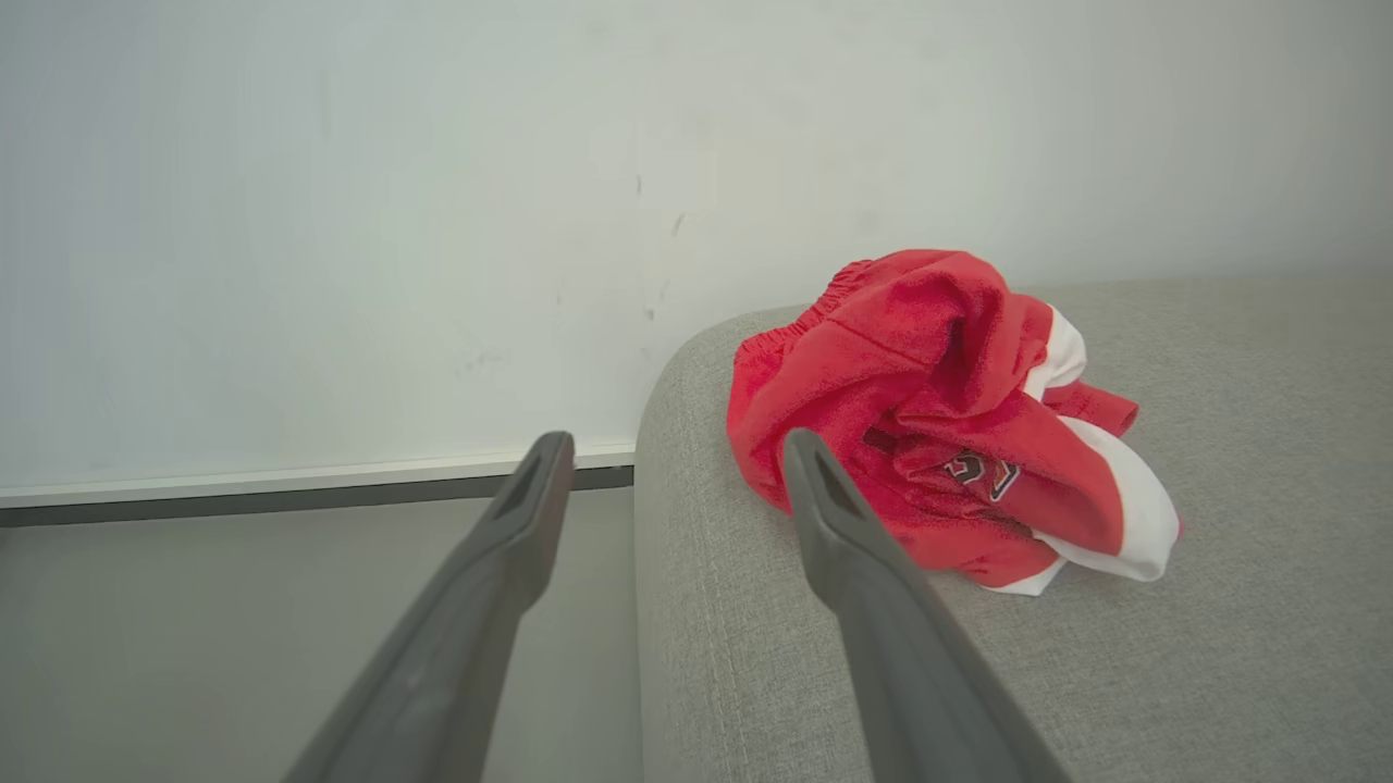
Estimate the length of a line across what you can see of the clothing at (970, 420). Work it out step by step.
Actual size ≈ 17.2 cm
Endpoints: (759, 335), (1170, 501)
Size in pixels = √((1170 - 759)² + (501 - 335)²) = 443 px
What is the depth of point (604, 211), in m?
0.46
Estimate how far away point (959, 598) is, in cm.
20.2
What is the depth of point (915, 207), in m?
0.48
